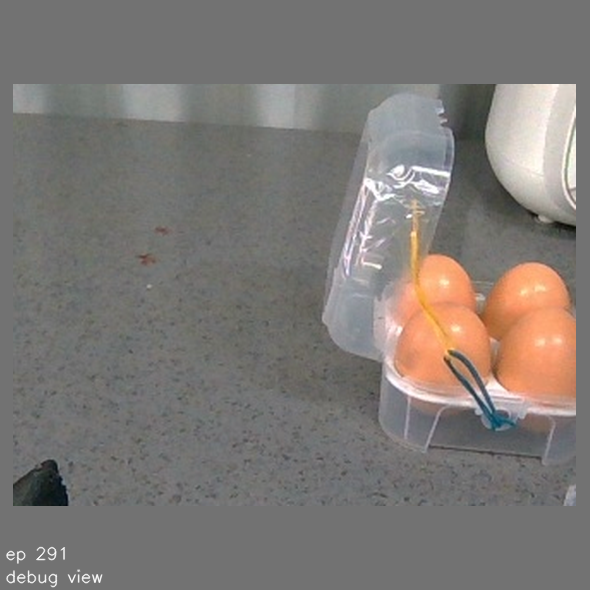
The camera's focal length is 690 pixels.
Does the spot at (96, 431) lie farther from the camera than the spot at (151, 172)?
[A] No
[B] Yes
[A]
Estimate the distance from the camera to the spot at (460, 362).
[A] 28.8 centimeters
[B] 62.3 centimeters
[A]
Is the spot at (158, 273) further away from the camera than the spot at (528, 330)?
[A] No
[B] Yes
[B]
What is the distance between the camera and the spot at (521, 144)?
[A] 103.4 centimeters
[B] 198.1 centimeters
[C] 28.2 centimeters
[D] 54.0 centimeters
[D]
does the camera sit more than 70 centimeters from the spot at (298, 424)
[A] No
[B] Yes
[A]
